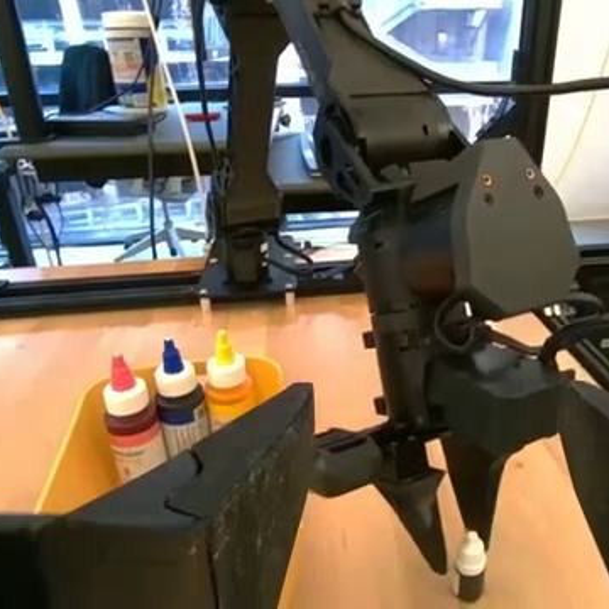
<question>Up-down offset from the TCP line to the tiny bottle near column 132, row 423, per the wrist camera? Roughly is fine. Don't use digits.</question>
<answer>down by one hundred thirty-nine millimetres</answer>
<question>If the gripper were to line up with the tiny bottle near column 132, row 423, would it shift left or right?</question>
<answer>left</answer>
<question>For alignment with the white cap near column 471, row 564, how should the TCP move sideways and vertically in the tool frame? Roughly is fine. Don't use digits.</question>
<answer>right by forty-eight millimetres / down by one hundred ninety-eight millimetres</answer>
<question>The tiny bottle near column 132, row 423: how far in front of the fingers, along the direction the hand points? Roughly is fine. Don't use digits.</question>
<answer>two hundred seventeen millimetres</answer>
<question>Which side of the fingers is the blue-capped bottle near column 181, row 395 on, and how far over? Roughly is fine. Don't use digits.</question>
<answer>left by one hundred forty-four millimetres</answer>
